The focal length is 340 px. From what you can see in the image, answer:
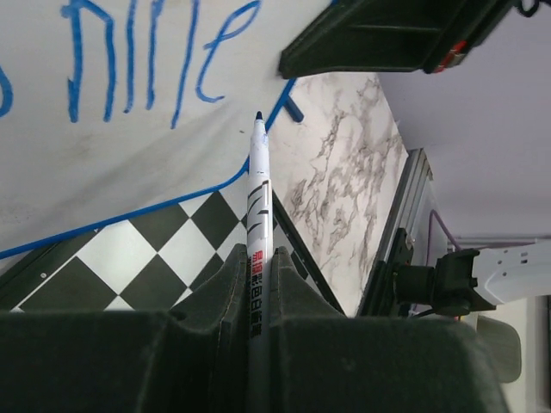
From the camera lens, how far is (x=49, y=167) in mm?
130

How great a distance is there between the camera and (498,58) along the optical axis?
1.709 ft

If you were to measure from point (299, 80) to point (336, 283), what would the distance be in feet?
0.844

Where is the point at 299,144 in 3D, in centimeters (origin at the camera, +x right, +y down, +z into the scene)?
(2.5, -7.6, 39.0)

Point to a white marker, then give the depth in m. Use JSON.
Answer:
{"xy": [260, 199], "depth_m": 0.133}

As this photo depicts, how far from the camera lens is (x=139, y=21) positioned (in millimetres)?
104

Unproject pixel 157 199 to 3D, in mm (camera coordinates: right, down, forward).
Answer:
(-72, -7, 202)

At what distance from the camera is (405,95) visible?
62.9cm

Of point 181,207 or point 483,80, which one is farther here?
point 483,80

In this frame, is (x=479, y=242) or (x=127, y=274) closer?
(x=127, y=274)

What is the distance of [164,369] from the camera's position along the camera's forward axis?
3.5 centimetres

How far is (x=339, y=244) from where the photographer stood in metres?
0.450

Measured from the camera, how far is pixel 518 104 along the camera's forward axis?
1.845ft

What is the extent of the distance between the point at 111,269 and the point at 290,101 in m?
0.252

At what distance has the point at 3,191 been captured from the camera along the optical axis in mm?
126

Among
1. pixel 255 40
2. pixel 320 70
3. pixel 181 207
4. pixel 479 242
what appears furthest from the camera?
pixel 479 242

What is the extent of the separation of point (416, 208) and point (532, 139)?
0.231 metres

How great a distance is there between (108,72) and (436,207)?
2.633 ft
